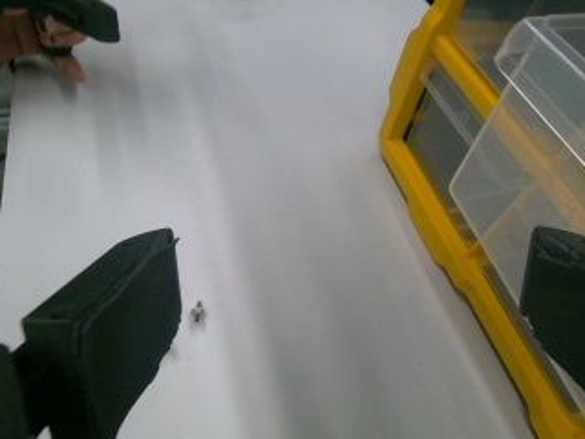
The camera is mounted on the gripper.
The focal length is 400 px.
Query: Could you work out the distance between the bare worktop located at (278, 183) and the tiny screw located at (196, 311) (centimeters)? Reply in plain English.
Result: The distance from the bare worktop located at (278, 183) to the tiny screw located at (196, 311) is 12.4 centimeters.
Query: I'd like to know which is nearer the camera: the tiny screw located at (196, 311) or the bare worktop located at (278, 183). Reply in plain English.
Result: Between the bare worktop located at (278, 183) and the tiny screw located at (196, 311), the nearer to the camera turns out to be the tiny screw.
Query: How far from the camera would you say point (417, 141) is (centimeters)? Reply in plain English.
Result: The camera sees point (417, 141) at a depth of 32.1 centimeters.
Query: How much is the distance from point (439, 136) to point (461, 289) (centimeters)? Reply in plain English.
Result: The estimated distance from point (461, 289) to point (439, 136) is 11.6 centimeters.
